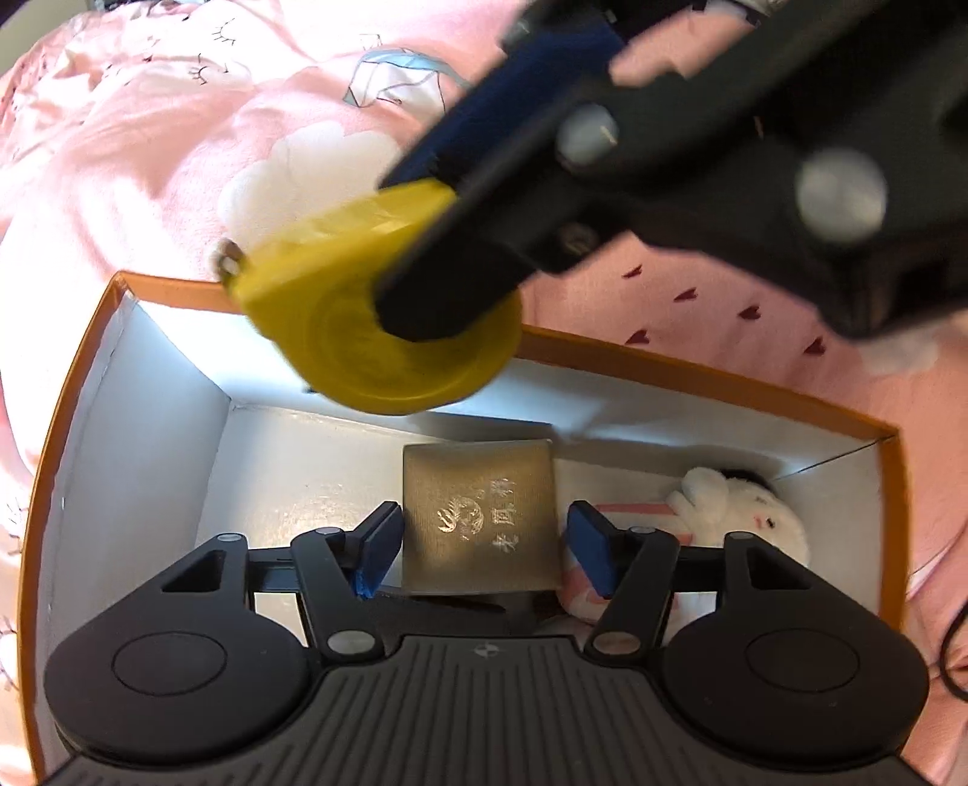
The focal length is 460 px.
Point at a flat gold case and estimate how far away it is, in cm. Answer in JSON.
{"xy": [477, 514], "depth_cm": 14.0}
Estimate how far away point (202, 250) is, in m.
0.166
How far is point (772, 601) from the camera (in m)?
0.062
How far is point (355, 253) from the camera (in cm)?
7.5
